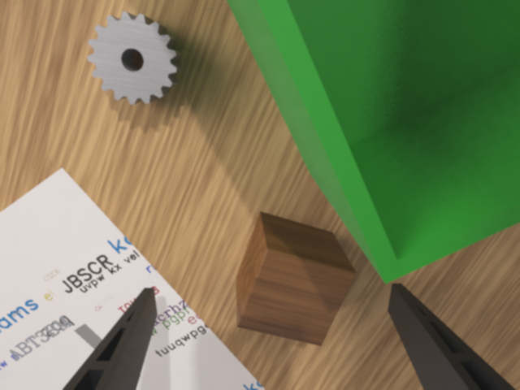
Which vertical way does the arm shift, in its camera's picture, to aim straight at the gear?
Nudge it up.
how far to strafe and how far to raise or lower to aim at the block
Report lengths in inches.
Shift 0.2 inches right and 0.7 inches up.
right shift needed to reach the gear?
no
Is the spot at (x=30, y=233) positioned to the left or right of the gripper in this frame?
Left.
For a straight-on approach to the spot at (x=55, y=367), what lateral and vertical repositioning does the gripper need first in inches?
Move 4.3 inches left and 2.1 inches down to align with the spot at (x=55, y=367).
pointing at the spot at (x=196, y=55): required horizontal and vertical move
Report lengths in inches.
Approximately 1.2 inches left and 3.8 inches up.
